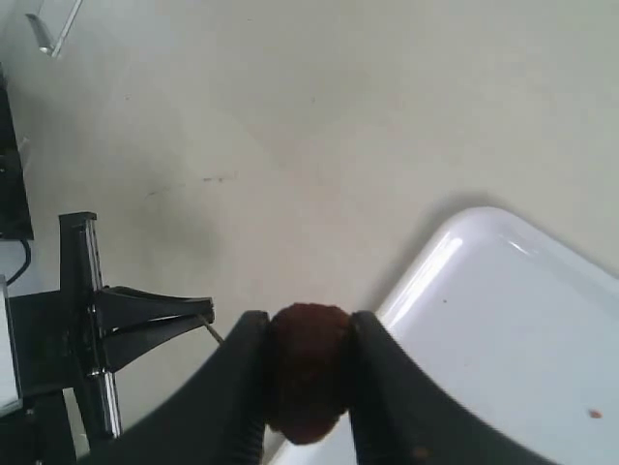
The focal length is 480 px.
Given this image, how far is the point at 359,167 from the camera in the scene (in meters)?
0.349

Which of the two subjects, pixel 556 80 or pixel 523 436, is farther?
pixel 556 80

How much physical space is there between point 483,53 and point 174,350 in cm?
36.2

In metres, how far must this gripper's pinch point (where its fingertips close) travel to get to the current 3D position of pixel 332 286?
0.219

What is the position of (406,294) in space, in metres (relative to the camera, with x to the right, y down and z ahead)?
(0.059, 0.048, 0.286)

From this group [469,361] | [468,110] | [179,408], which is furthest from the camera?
[468,110]

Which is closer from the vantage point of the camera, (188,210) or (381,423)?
(381,423)

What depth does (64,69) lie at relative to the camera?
38.59 inches

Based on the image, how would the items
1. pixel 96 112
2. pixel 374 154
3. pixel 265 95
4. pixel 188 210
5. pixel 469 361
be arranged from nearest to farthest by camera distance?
pixel 469 361
pixel 374 154
pixel 265 95
pixel 188 210
pixel 96 112

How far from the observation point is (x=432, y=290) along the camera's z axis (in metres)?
0.281

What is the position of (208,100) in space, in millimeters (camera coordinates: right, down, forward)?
(-111, -125, 531)

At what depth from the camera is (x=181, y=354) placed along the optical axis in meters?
0.443

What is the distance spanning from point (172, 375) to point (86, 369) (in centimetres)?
19.1

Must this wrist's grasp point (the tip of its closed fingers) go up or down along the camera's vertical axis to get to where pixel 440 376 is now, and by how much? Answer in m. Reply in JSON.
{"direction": "down", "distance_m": 0.059}

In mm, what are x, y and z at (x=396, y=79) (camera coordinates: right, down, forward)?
(64, -96, 346)

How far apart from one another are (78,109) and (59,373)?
69.8cm

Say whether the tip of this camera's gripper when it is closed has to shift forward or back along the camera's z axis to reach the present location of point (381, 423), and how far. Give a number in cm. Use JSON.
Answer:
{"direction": "back", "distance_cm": 4.0}

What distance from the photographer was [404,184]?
0.316 m

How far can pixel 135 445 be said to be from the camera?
6.4 centimetres

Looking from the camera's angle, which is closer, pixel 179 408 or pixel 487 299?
pixel 179 408

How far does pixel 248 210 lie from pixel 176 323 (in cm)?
16.7

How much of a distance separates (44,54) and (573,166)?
1.226 m

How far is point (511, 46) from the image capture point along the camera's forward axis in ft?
0.951

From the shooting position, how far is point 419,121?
322 mm

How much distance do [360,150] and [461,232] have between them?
0.109 metres

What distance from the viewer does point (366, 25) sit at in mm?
384

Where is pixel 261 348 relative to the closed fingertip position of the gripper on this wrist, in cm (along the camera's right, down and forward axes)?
(-0.9, -0.4, -2.2)
